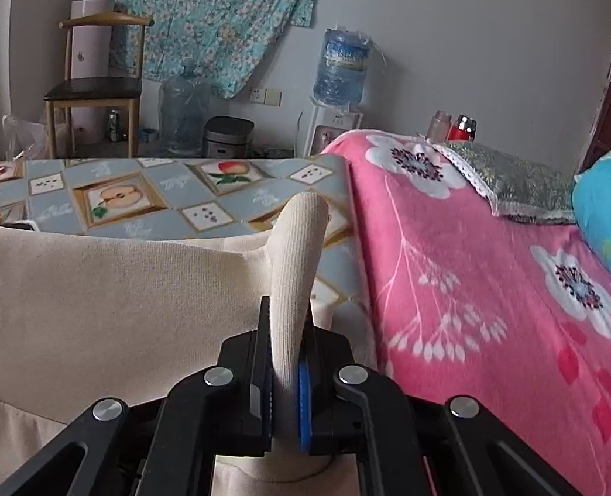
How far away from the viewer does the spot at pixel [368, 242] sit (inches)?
approx. 19.8 inches
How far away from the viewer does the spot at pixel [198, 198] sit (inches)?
approx. 21.1 inches
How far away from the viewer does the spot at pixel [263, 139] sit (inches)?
approx. 78.1 inches
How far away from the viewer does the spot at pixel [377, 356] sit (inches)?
approx. 14.1 inches
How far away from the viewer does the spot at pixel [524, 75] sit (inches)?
approx. 72.5 inches
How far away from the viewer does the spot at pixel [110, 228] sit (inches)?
approx. 17.1 inches
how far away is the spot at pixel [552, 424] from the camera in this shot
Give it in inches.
approx. 10.7 inches
